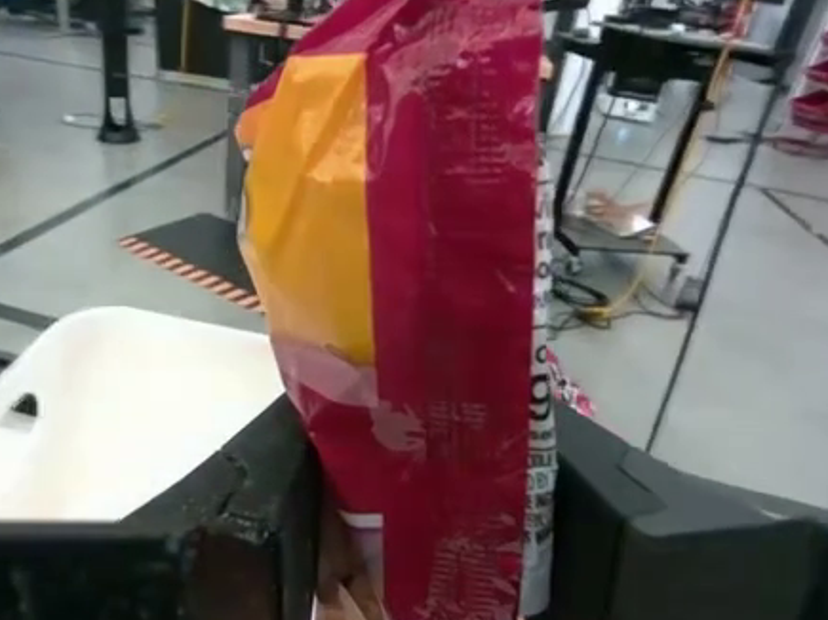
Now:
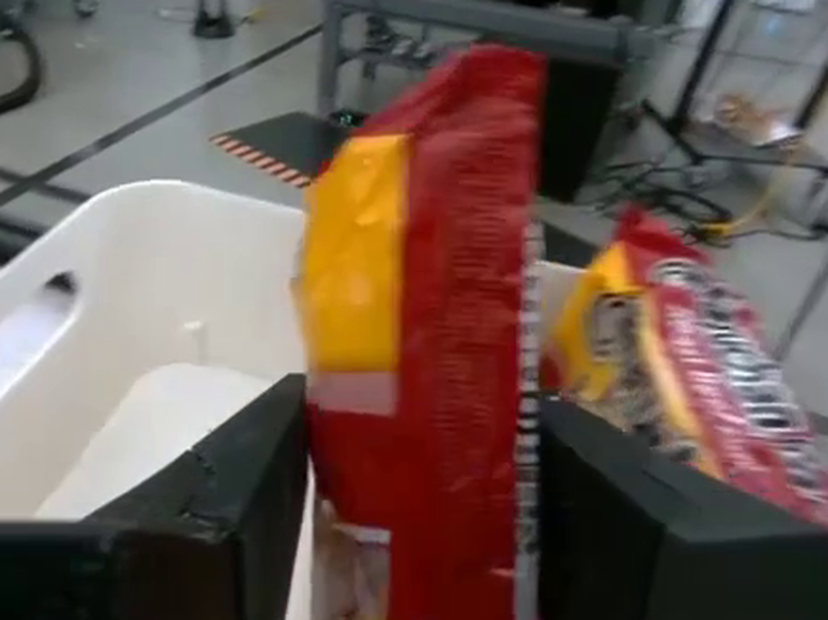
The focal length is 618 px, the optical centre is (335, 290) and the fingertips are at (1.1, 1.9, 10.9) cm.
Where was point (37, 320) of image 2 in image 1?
[6, 440]
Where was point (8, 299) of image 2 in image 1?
out of view
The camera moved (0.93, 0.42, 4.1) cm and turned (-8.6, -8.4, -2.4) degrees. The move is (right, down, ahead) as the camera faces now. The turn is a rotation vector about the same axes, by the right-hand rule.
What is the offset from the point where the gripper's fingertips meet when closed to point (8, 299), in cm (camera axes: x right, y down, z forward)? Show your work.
Match in image 1: out of view, so can't triangulate
Estimated depth: about 16.7 cm
Right of the camera = (x - centre x) * depth / focal length = (8 - 335) * 16.7 / 618 = -8.8 cm
Down from the camera = (y - centre y) * depth / focal length = (299 - 290) * 16.7 / 618 = 0.2 cm
From the fingertips = (right, down, depth) - fingertips = (-8.8, 0.2, 16.7) - (1.1, 1.9, 10.9) = (-9.9, -1.7, 5.8) cm
Between the fingers? no
